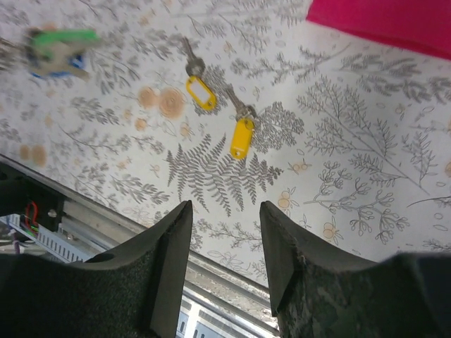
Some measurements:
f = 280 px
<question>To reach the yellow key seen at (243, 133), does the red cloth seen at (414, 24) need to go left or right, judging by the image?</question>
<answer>left</answer>
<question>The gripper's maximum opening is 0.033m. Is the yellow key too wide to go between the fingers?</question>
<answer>no</answer>
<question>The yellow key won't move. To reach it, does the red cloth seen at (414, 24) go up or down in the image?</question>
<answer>down</answer>
